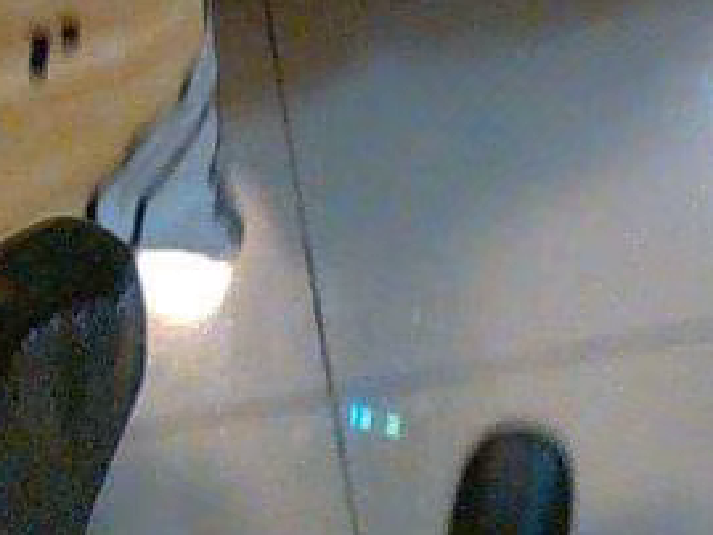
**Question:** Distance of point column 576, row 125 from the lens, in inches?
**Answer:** Approximately 25.0 in.

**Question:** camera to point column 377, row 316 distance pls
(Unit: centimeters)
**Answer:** Approximately 64.6 cm.

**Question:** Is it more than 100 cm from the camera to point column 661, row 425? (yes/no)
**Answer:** No.

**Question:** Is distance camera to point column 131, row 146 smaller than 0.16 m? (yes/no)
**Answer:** No.

